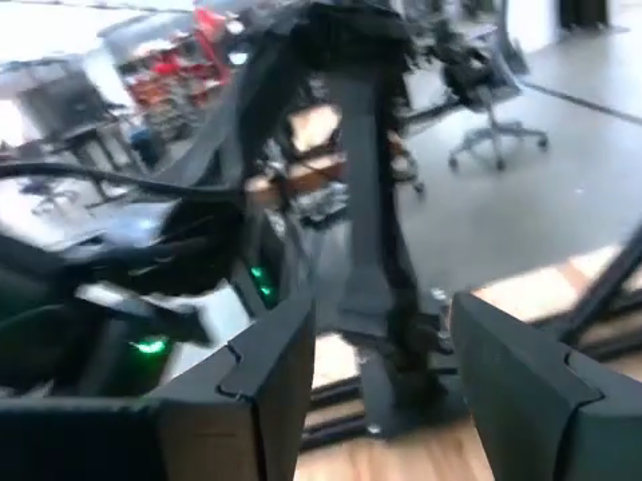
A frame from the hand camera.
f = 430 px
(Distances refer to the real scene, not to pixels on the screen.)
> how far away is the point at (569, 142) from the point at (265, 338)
roughly 283.1 centimeters
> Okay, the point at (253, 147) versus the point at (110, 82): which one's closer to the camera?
the point at (253, 147)
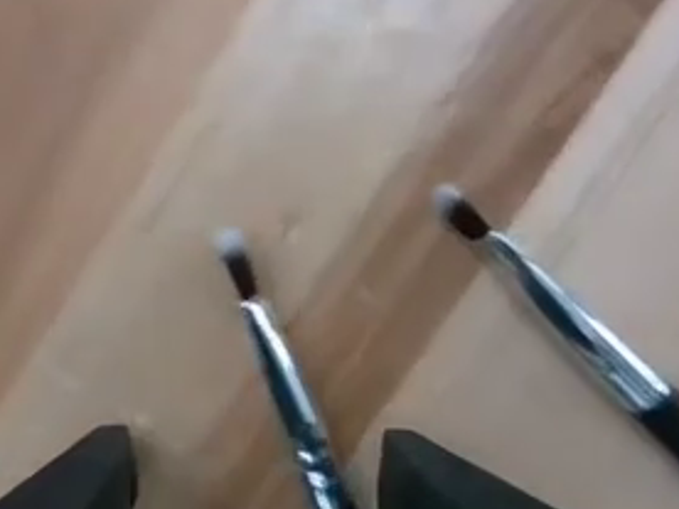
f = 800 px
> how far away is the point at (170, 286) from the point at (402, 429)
roughly 3.3 centimeters
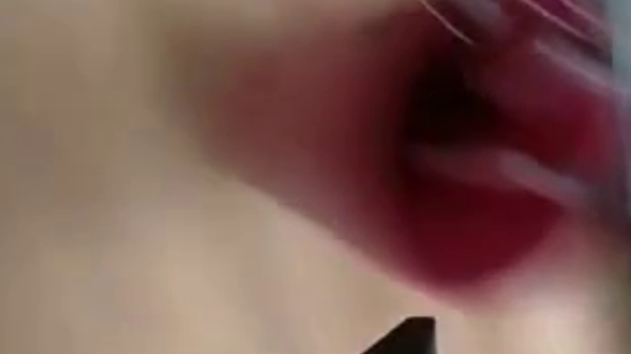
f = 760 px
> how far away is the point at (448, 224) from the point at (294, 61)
roughly 12.2 centimeters
